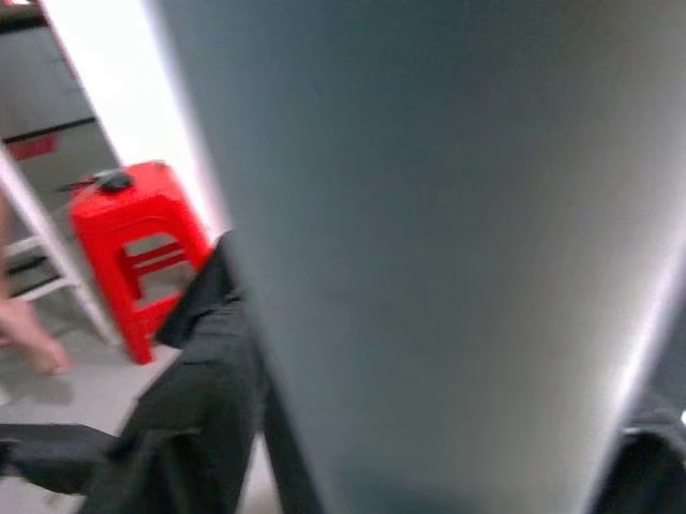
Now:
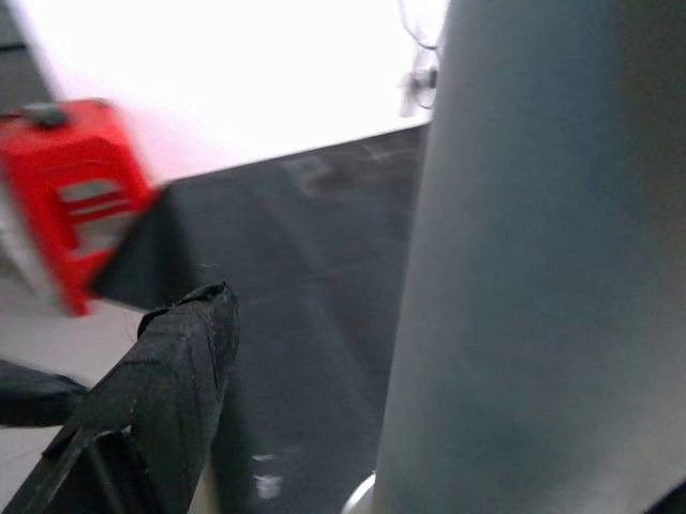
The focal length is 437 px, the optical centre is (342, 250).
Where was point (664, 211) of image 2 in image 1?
moved
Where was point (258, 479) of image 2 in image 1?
out of view
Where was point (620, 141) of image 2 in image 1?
moved
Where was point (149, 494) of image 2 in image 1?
on the gripper
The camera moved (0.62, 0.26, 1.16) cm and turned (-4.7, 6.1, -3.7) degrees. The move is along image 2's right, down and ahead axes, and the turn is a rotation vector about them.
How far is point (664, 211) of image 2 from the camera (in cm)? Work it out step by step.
Match in image 1: it moved, so can't triangulate
Depth ≈ 3.8 cm
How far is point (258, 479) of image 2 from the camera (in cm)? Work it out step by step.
Match in image 1: out of view, so can't triangulate
Depth ≈ 16.3 cm
